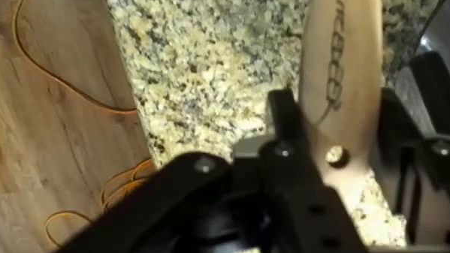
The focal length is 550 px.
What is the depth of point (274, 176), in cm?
11.8
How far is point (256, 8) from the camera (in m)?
0.39
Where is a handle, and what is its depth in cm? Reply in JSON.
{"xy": [341, 80], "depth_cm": 14.7}
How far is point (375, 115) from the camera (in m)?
0.15
